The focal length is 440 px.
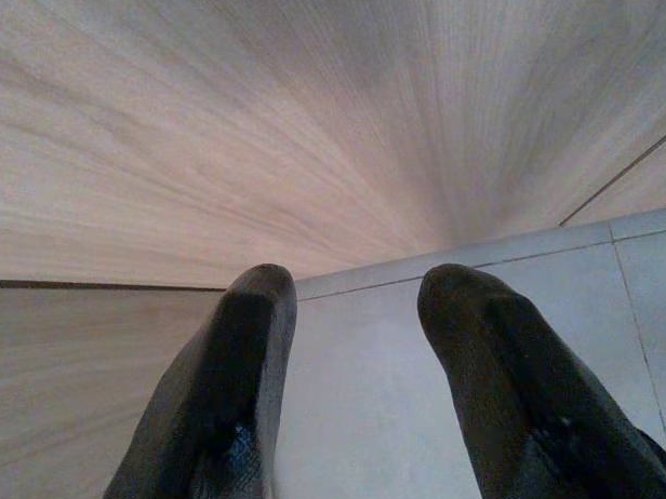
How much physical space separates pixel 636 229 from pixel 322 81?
0.621m

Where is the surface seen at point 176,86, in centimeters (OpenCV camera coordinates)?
(-4.5, -4.7, 12.8)

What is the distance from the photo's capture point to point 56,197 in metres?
0.196

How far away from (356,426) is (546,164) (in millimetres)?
577

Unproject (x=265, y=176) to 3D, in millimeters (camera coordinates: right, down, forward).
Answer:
(-33, -36, 220)

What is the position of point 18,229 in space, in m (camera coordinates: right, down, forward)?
(-0.166, -0.011, 0.233)

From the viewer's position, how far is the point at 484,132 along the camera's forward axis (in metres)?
0.214

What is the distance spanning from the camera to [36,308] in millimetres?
412

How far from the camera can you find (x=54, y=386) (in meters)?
0.416

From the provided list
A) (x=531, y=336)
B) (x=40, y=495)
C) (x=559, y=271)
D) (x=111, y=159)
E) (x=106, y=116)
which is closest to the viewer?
(x=531, y=336)

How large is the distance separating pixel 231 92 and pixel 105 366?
42.8 cm

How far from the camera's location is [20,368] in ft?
1.279

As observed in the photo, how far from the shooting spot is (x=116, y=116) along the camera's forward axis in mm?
139

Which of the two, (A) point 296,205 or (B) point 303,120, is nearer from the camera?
(B) point 303,120

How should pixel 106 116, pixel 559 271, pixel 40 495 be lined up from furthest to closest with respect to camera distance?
pixel 559 271 → pixel 40 495 → pixel 106 116

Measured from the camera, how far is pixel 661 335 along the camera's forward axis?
0.583m

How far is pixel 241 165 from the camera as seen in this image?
0.651 feet

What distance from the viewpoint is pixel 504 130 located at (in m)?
0.216

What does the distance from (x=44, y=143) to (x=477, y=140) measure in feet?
0.615

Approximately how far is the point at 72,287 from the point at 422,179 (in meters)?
0.368

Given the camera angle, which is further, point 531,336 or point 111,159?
point 111,159

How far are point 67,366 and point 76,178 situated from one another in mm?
327

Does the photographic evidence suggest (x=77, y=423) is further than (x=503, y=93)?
Yes
